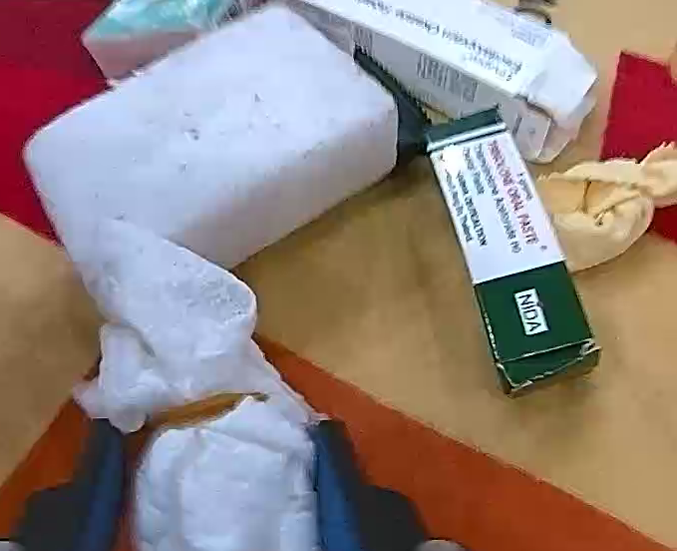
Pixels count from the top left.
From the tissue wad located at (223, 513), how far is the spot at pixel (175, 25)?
about 6.1 inches

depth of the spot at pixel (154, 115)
about 5.8 inches

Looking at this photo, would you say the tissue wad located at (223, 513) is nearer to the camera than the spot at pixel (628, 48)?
yes

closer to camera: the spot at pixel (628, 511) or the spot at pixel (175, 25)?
the spot at pixel (628, 511)

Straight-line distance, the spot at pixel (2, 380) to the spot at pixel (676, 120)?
about 9.3 inches

